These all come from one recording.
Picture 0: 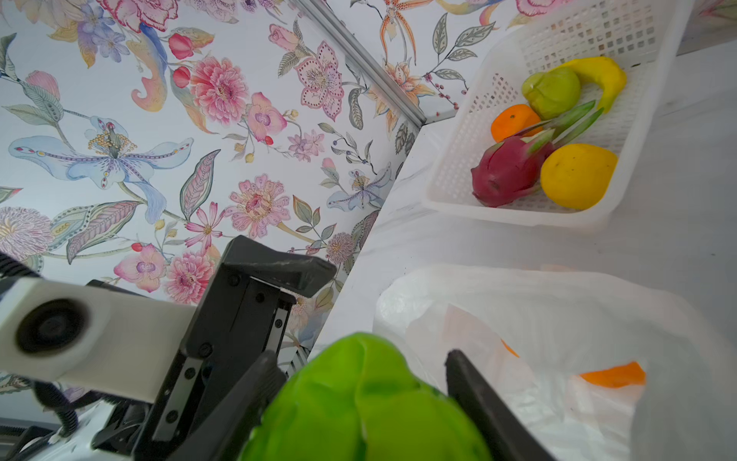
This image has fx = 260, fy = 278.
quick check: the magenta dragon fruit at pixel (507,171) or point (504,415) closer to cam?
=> point (504,415)
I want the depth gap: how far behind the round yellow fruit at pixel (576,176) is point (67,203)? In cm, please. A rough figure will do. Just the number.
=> 18
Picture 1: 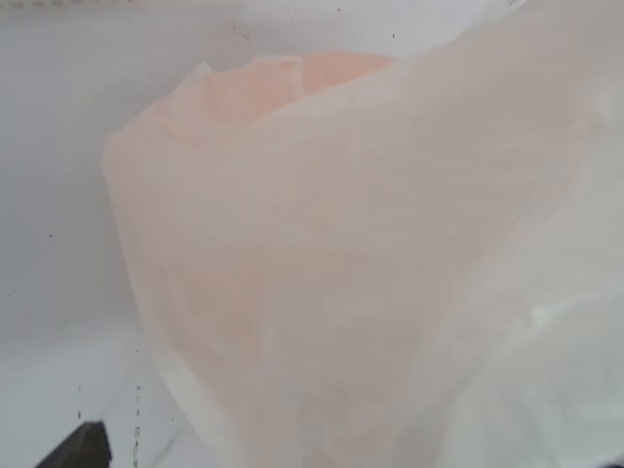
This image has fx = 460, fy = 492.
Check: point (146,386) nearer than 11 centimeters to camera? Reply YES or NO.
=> NO
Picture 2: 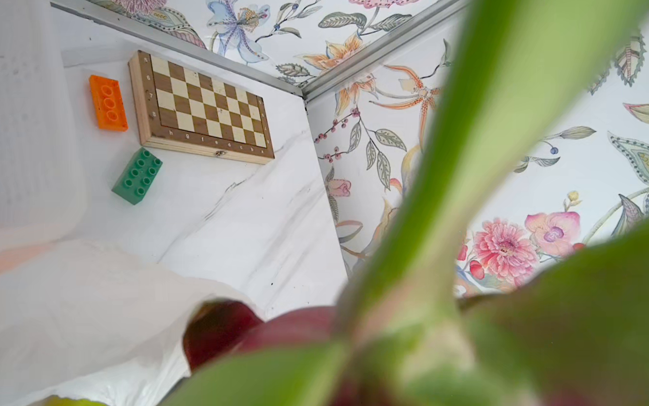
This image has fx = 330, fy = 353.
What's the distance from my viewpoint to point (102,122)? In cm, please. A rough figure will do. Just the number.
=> 41
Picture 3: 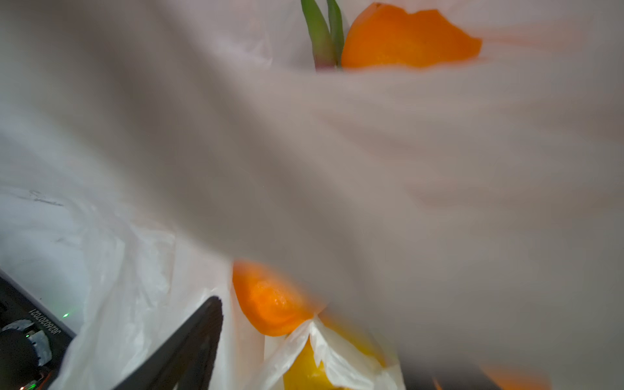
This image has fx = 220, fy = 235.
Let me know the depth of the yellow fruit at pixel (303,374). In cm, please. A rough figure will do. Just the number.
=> 14
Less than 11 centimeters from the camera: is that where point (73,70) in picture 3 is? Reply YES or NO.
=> NO
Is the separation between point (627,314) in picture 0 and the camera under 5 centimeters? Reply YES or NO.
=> NO
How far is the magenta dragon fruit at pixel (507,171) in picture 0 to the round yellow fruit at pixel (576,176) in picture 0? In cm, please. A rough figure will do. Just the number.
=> 8
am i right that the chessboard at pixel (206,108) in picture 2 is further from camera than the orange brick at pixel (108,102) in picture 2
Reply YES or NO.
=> YES
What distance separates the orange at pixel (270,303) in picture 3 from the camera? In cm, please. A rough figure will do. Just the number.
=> 14
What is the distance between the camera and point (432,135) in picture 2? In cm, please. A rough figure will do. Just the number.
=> 5
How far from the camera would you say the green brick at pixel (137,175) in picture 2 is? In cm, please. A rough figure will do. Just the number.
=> 41
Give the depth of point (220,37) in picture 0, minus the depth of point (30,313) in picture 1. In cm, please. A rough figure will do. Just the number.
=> 32
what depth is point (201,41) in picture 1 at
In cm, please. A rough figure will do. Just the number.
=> 31
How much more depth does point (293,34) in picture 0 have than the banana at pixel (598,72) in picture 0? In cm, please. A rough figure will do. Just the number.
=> 26
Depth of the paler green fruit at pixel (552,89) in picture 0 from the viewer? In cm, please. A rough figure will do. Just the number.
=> 40
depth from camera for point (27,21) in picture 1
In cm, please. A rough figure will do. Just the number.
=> 28
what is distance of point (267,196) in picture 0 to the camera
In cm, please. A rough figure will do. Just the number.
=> 66
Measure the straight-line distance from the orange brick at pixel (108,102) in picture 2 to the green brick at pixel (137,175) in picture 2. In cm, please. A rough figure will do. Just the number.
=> 10
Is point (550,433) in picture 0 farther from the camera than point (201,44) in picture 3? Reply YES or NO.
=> YES
